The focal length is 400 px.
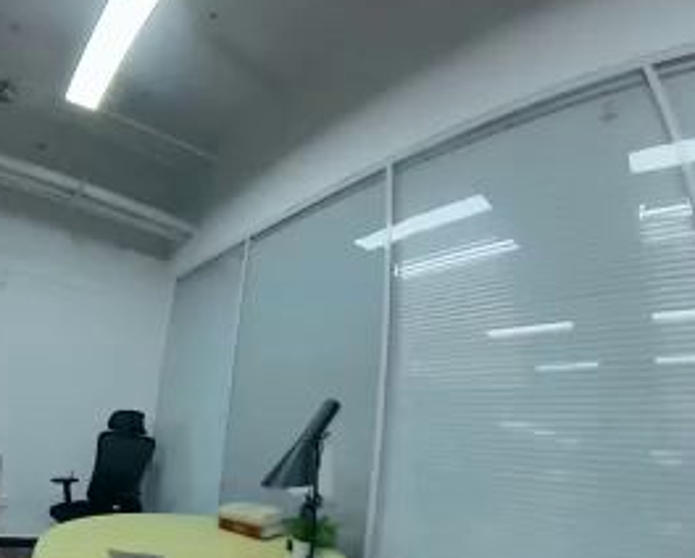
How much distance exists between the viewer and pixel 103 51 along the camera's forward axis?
171.9cm

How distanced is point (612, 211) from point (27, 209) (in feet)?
12.224

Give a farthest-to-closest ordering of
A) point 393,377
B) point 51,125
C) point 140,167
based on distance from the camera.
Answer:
point 140,167, point 51,125, point 393,377

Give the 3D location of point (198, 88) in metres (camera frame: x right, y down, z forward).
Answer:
(-1.092, -1.543, 2.953)

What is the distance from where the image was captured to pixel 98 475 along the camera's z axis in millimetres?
2263

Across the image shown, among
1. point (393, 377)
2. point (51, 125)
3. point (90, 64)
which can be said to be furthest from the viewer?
point (51, 125)

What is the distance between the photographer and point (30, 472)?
2.084 meters

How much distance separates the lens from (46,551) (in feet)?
2.230

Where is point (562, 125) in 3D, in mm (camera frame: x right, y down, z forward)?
(795, -590, 1453)

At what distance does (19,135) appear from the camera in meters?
2.523

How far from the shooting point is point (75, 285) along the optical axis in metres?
2.799

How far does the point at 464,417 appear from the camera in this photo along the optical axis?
1.293m

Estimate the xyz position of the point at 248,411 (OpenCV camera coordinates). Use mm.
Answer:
(-535, 723, 2037)

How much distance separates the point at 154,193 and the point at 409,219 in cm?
257.2

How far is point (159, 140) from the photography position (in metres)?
3.150

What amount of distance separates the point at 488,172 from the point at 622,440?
106.4 cm

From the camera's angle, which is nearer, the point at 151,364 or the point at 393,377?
the point at 393,377

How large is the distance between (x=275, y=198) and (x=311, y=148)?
15.06 inches

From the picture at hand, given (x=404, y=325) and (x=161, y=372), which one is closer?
(x=404, y=325)

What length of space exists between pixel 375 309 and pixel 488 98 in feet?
3.360

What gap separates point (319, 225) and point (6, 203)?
8.535 feet

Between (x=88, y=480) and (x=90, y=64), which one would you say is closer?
(x=90, y=64)

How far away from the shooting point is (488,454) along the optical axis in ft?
3.910
